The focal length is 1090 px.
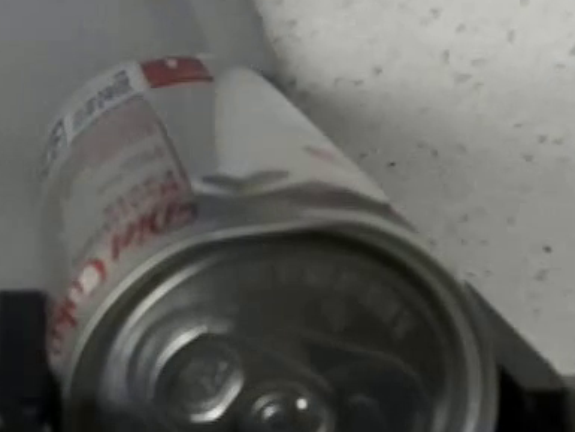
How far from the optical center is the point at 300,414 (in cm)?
14.6

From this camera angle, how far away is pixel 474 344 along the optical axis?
0.149 m

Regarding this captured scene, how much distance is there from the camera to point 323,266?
144 millimetres

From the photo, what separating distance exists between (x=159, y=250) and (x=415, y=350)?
3.6 centimetres

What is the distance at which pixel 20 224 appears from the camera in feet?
0.894

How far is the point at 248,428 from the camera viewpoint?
14.5 centimetres

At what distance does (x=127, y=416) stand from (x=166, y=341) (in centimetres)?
1.1

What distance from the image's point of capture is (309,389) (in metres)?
0.146

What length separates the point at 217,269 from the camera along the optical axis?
140mm

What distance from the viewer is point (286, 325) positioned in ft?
0.472

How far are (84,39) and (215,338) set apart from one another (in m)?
0.138

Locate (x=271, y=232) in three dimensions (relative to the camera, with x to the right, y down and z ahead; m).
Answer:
(-0.002, 0.002, 0.141)

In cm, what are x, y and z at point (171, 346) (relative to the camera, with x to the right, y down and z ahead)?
(-1.5, 1.7, 14.1)

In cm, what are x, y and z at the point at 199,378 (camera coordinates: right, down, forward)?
(-1.2, 2.1, 14.3)

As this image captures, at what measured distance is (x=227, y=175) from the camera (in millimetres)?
153
